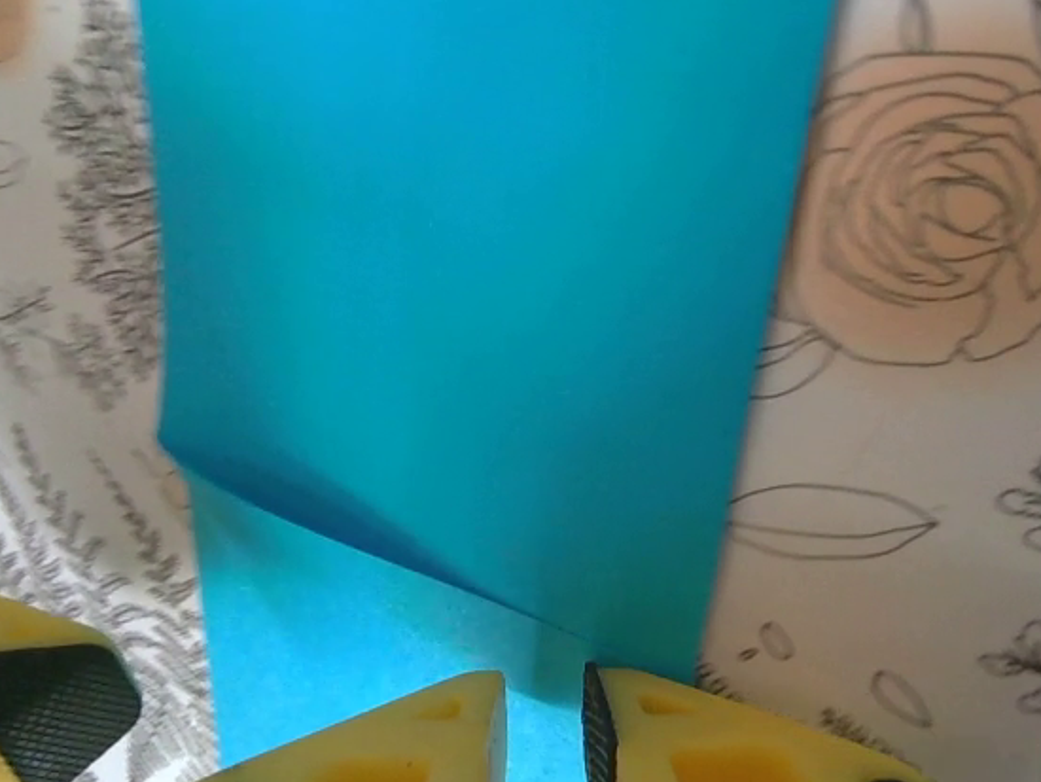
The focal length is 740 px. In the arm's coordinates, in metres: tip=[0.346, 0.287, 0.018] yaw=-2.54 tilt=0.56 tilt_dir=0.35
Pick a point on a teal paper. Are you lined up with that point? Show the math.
Teal paper: at (479, 201)
Spot straight below the gripper: (567, 681)
Offset right in the picture ≈ -0.011 m
Offset up in the picture ≈ 0.061 m
Picture right, in the arm's axes = (cos(yaw), sin(yaw)) = (cos(-2.54), sin(-2.54)) = (-0.824, -0.566)
Picture up, in the arm's axes = (-sin(yaw), cos(yaw)) = (0.566, -0.824)
Move = offset right × picture right + offset up × picture up = -0.011 × (-0.824, -0.566) + 0.061 × (0.566, -0.824) = (0.044, -0.044) m
New position = tip + move = (0.346, 0.287) + (0.044, -0.044) = (0.390, 0.243) m
Distance to move = √(0.044² + (-0.044)²) = 0.062 m
Lined up (within 0.02 m)? 0.062 ≥ 0.02, so no
